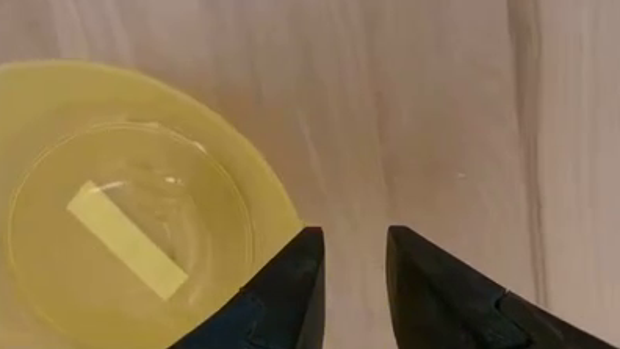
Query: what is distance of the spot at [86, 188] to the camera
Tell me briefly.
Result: Maybe 16.2 centimetres.
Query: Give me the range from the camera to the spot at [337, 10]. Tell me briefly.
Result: 15.7 centimetres.
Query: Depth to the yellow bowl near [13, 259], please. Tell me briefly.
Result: Looks like 16.5 centimetres.
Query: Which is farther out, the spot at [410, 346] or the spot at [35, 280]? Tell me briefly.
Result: The spot at [35, 280], by depth.
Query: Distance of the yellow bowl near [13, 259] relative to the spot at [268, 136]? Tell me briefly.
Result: Just about 9.2 centimetres.
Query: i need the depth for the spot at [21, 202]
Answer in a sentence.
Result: The spot at [21, 202] sits about 16.1 centimetres away.
